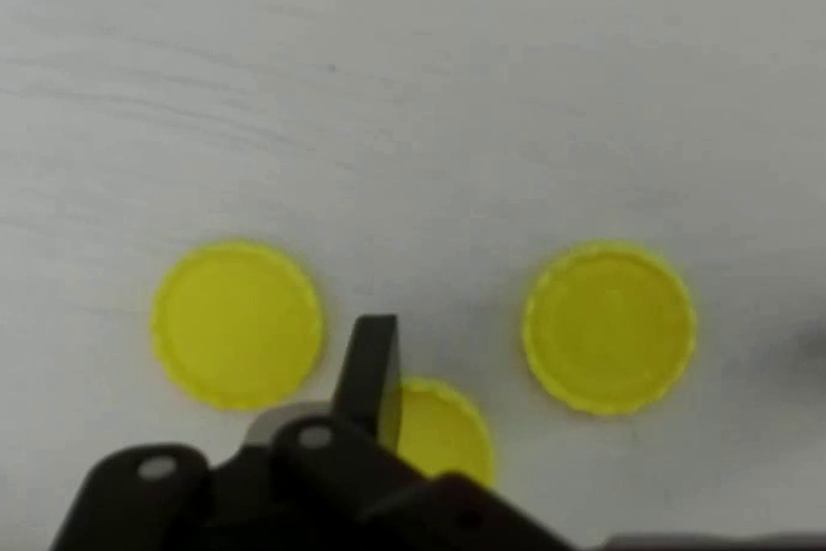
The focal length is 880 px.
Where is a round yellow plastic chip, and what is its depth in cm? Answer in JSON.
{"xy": [610, 327], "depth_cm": 16.3}
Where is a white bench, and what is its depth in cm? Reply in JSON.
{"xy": [62, 34], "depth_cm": 16.0}
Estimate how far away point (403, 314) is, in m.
0.17
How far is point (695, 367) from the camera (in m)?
0.17
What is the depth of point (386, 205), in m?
0.16
